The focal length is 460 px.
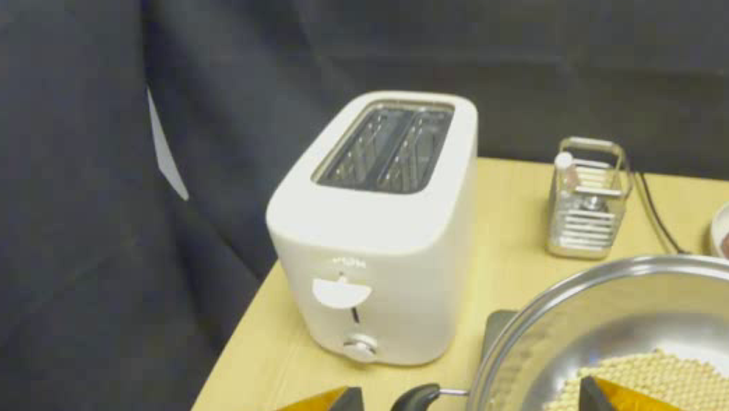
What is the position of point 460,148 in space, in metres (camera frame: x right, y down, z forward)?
(0.075, -0.051, 0.344)

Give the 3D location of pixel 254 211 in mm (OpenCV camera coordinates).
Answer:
(-207, 15, 820)

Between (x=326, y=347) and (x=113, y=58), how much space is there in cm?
53.6

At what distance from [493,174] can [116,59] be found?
59.0 cm

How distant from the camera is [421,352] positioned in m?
0.34

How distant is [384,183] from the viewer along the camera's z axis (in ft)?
1.03

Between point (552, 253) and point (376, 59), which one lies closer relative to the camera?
point (552, 253)

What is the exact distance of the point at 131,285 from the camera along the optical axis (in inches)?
25.18

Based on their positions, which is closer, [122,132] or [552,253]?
[552,253]

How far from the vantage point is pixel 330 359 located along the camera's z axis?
39.3 cm

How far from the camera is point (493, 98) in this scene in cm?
59.4

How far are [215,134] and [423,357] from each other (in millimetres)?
552

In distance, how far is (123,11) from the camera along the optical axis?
0.54m

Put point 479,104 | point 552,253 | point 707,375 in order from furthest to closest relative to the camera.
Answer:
point 479,104, point 552,253, point 707,375

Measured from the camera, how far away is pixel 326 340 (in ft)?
1.18

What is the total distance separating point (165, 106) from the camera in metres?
0.70

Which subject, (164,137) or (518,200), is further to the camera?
(164,137)

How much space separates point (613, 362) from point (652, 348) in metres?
0.04

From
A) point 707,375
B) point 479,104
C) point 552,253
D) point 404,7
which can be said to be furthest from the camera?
point 479,104

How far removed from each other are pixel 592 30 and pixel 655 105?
0.533 ft

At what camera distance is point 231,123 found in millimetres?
693

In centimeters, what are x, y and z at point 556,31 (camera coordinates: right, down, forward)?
(23.9, -25.8, 49.8)

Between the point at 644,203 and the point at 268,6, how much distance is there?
60.9cm
